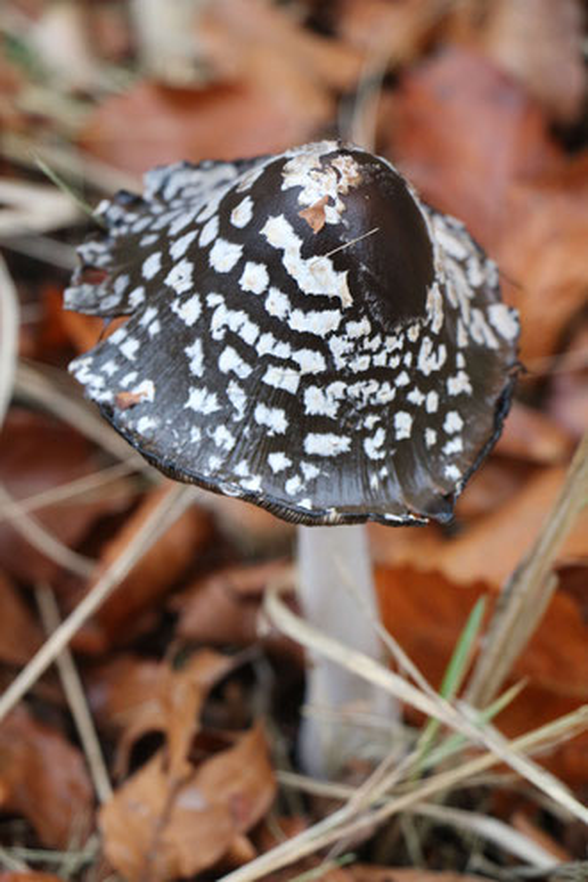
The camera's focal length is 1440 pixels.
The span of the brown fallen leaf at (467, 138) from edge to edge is 4 cm.
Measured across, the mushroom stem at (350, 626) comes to 1 cm.
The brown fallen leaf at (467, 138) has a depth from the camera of 30 cm.
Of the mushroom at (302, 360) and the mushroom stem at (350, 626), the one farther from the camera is the mushroom stem.
